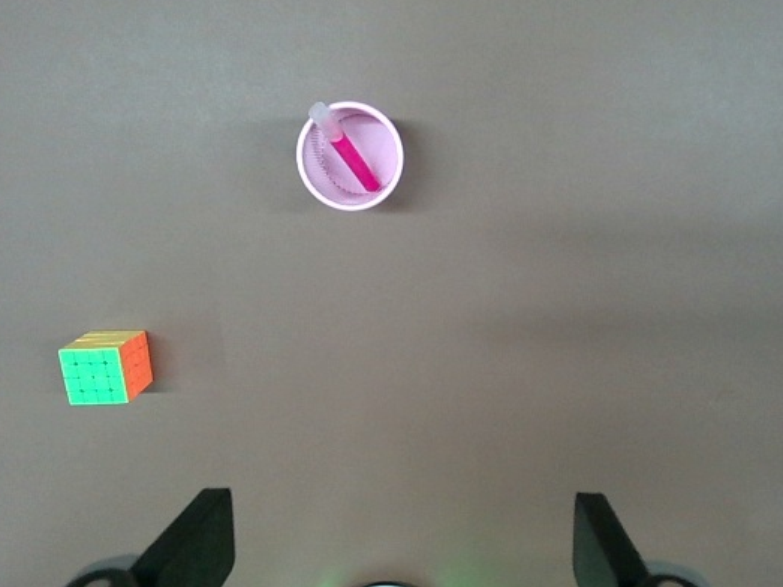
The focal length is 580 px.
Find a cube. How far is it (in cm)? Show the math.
Position in the image: (104, 364)
Edges: (101, 331), (110, 403)
Size in the image = sqrt((110 - 101)^2 + (403 - 331)^2) = 73 px
Actual size: about 7.8 cm
Depth = focal length * actual size / size in the image = 580 * 7.8 / 73 = 62.0 cm
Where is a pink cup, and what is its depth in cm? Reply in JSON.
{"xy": [367, 135], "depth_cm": 56.6}
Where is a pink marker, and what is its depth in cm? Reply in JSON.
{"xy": [321, 114], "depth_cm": 46.7}
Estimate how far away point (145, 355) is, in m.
0.625
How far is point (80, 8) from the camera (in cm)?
53.9
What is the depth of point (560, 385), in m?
0.658
